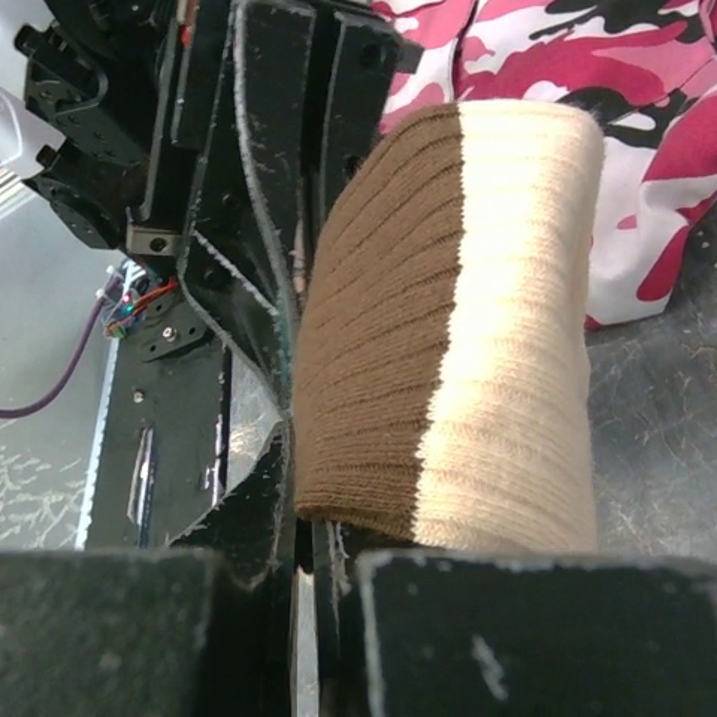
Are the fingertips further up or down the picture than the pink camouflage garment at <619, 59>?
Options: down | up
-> down
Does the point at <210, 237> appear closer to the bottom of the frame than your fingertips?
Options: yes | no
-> no
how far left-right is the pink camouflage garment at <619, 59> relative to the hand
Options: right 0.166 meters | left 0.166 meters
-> right 0.166 meters
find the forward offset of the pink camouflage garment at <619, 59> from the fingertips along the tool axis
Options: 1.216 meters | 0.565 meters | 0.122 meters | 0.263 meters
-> 0.263 meters
